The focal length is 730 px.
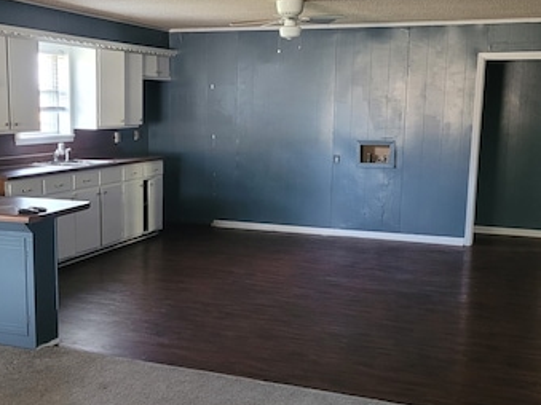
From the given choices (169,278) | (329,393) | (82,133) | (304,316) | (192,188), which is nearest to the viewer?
(329,393)

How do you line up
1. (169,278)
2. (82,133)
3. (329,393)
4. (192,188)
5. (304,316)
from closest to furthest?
1. (329,393)
2. (304,316)
3. (169,278)
4. (82,133)
5. (192,188)

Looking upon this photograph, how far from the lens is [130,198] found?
24.8 feet

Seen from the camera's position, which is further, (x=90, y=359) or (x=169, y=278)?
(x=169, y=278)

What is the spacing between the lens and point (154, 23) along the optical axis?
7.87m

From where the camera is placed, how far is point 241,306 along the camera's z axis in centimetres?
535

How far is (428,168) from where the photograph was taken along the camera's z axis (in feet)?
26.2

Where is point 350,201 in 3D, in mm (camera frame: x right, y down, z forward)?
(883, -7, 8271)

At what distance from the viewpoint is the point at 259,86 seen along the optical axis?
843 cm

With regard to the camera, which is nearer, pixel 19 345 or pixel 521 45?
pixel 19 345

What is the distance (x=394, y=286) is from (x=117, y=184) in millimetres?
2973

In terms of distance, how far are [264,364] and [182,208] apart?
4894 millimetres

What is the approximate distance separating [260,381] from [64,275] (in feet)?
9.36

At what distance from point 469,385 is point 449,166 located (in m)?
4.25

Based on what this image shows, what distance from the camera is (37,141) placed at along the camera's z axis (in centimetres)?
687

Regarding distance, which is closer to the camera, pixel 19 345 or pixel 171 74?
pixel 19 345

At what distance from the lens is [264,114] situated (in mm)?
8446

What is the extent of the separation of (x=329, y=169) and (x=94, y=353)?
4.57 m

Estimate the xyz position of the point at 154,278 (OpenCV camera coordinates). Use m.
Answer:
(-0.99, 0.64, 6.12)

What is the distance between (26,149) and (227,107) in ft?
8.71

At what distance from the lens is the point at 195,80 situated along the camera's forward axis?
866cm

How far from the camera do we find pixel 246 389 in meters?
3.78

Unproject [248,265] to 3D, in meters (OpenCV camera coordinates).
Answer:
(-0.21, 0.58, 6.71)
